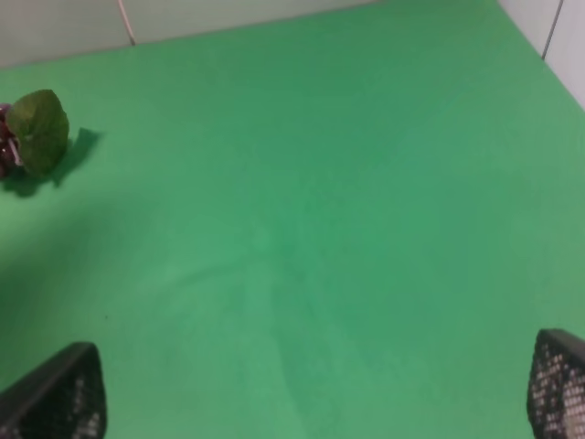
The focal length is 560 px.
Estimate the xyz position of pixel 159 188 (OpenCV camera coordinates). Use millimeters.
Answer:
(-122, -28, 503)

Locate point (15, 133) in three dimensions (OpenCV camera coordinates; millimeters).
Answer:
(-231, -71, 466)

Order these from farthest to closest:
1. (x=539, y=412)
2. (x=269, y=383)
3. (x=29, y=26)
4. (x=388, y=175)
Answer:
(x=29, y=26), (x=388, y=175), (x=269, y=383), (x=539, y=412)

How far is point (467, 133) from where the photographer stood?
1.692 feet

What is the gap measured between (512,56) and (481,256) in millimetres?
258

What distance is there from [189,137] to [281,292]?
7.97 inches

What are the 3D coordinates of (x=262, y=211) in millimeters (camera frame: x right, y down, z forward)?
(-27, -7, 476)

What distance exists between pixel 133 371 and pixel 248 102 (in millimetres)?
293

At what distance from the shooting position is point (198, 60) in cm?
62.0

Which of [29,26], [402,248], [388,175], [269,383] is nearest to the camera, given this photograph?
[269,383]

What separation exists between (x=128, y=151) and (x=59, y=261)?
131 mm

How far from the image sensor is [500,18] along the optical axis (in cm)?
61.6

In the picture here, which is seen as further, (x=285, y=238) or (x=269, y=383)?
(x=285, y=238)

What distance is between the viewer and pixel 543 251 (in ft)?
1.41

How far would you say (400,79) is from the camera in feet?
1.87

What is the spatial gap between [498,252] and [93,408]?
383 mm

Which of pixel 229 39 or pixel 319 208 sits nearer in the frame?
pixel 319 208

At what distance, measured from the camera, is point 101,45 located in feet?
2.09

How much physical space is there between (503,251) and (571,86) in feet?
0.68

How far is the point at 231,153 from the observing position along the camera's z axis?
0.53m

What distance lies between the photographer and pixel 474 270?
424 mm

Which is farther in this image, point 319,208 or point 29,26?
point 29,26

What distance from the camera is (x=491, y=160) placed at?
492 millimetres
